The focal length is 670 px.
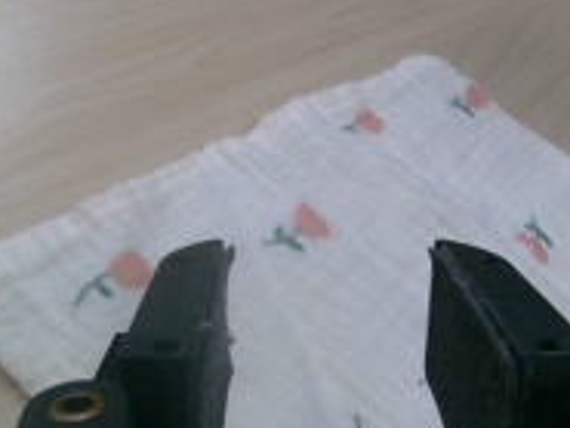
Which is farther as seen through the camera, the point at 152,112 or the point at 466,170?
the point at 466,170

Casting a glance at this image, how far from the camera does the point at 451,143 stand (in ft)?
1.079

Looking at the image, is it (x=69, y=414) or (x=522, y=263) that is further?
(x=522, y=263)

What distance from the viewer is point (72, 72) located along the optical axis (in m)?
0.289

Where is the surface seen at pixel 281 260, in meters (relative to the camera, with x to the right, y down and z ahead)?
(-0.001, 0.018, 0.251)

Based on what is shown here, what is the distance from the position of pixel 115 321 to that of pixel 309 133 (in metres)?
0.132

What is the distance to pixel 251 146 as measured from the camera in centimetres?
28.8

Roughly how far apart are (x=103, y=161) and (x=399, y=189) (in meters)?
0.126

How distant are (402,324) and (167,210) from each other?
0.318 feet

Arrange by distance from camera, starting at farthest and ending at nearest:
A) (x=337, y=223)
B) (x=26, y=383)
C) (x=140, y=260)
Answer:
(x=337, y=223), (x=140, y=260), (x=26, y=383)

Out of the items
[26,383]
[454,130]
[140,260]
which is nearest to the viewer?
[26,383]

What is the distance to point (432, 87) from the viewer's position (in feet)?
1.167

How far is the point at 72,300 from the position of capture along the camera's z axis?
0.215 metres

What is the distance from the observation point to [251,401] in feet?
0.682

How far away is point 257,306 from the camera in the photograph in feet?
0.766

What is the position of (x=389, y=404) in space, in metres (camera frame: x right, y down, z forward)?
(0.035, 0.064, 0.221)

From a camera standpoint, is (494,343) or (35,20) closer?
(494,343)

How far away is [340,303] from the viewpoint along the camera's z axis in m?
0.244

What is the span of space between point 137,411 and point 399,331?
179mm

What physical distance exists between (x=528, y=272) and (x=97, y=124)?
18.8cm

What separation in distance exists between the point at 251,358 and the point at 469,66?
0.238m

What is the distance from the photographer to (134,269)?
0.230m

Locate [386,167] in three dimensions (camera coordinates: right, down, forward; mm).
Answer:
(45, -20, 303)
